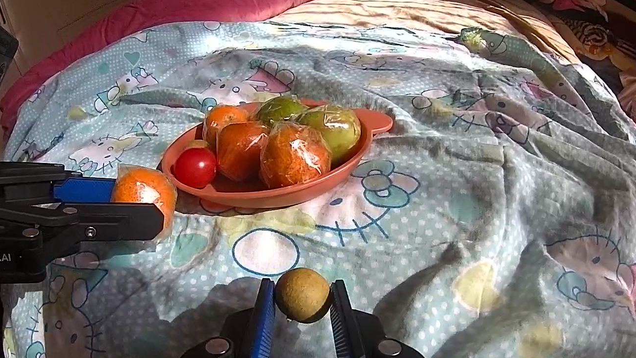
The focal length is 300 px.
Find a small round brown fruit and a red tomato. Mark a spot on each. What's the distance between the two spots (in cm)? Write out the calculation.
Small round brown fruit: at (302, 294), depth: about 10.8 cm
Red tomato: at (194, 167), depth: about 19.0 cm
Offset in the image plane: about 9.3 cm
Depth offset = 19.0 - 10.8 = 8.2 cm
Total distance = sqrt(offset in the image plane^2 + depth offset^2) = sqrt(9.3^2 + 8.2^2) = 12.4 cm
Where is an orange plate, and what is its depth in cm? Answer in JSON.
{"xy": [345, 170], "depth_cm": 16.1}
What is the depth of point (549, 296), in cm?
10.6
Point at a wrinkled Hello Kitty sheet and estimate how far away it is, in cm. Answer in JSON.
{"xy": [527, 184], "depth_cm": 14.6}
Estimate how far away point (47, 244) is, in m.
0.084
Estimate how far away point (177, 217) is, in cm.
19.1
